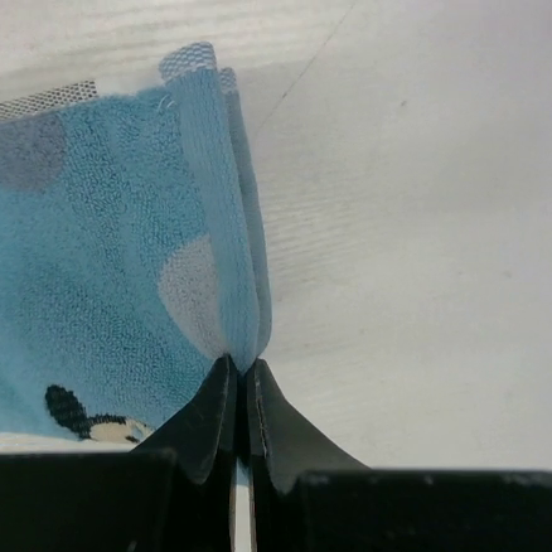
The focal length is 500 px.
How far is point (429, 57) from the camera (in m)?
0.188
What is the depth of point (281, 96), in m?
0.187
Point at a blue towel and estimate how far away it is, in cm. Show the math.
Location: (48, 271)
Edge pixels: (52, 91), (52, 435)
Size in pixels = 435 - 91 = 344 px
True size: about 14.3 cm
Depth = focal length * true size / size in pixels = 500 * 14.3 / 344 = 20.8 cm
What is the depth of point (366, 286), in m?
0.225
